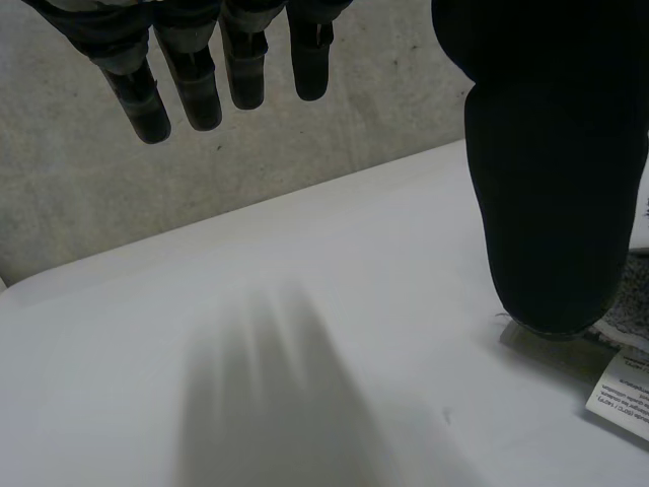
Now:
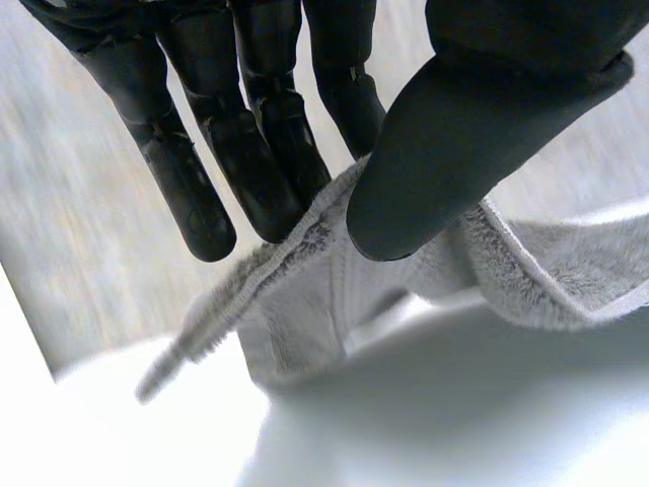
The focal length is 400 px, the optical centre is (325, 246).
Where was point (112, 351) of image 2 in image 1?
[70, 263]
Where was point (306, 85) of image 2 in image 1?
out of view
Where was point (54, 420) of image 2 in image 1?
[8, 322]
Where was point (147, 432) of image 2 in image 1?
[107, 315]
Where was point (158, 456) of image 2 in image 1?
[118, 330]
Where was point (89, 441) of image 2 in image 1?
[45, 331]
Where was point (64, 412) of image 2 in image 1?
[19, 315]
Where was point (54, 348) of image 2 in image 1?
[5, 261]
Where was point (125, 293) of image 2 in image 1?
[77, 198]
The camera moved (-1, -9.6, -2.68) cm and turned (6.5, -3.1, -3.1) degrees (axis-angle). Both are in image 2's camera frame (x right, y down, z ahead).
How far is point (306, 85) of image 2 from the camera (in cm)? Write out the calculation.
Match in image 1: out of view, so can't triangulate
Depth ≈ 61.5 cm
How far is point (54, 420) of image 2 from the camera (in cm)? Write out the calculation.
Match in image 1: (8, 322)
Lens distortion: small
Without the rotation = (8, 322) rotated by (-6.5, 3.1, 3.1) degrees = (30, 349)
Shift in y = 349 − 420 = -71 px
Pixels from centre = 349 − 246 = 103 px
Depth = (focal length × move down − pixels from centre × move ahead) / shift = (400 × (-9.6) − 103 × (-2.68)) / (-71) = (-3840 − (-276.04)) / (-71) = -3563.96 / (-71) = 50.2 cm
